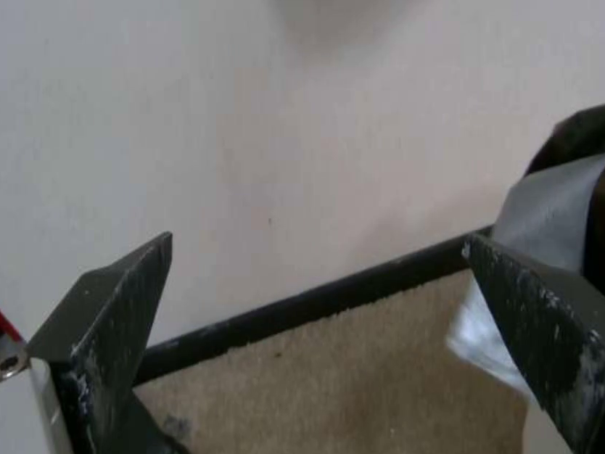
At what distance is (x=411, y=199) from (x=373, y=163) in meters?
0.081

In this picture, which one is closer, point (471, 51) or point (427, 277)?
point (471, 51)

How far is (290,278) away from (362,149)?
0.585 feet

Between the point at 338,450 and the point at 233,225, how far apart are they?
254mm

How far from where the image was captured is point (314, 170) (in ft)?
1.431

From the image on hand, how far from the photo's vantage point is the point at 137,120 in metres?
0.351

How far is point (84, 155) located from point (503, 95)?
0.478m

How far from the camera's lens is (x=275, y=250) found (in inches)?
19.27

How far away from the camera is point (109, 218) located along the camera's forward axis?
1.310ft

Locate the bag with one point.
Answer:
(590,185)

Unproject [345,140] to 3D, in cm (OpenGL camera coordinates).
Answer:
(5.0, 7.6, -42.5)

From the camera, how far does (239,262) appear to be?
0.484 m

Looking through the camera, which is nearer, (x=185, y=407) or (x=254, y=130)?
(x=254, y=130)

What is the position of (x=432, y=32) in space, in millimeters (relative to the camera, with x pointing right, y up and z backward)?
(136, 152, -380)

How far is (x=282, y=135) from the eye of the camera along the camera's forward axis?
0.401 meters

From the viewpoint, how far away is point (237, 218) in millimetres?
445

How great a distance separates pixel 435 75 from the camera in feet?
1.335

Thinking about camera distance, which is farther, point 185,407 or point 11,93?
point 185,407
